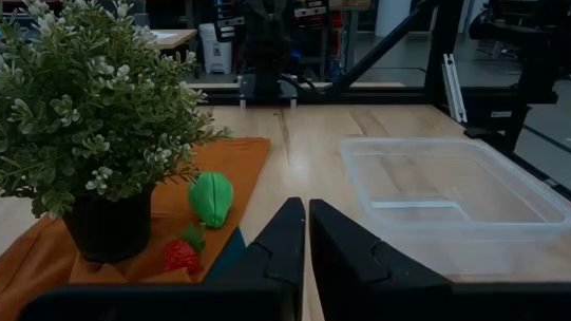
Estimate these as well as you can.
From the viewpoint of this photo, the bushy potted plant at 74,114 is 20cm away.
From the viewpoint of this photo, the surface at 216,108 is 71cm away.
From the viewpoint of this photo, the surface at 131,111 is 23cm away.
From the viewpoint of this photo, the surface at 187,153 is 25cm away.
From the viewpoint of this photo, the surface at 7,119 is 19cm away.
From the viewpoint of this photo, the surface at 487,181 is 47cm away.
In the real scene, the bushy potted plant at 74,114 and the surface at 131,111 are separated by 4cm, point to point.
The surface at 23,302 lies at roughly 26cm from the camera.
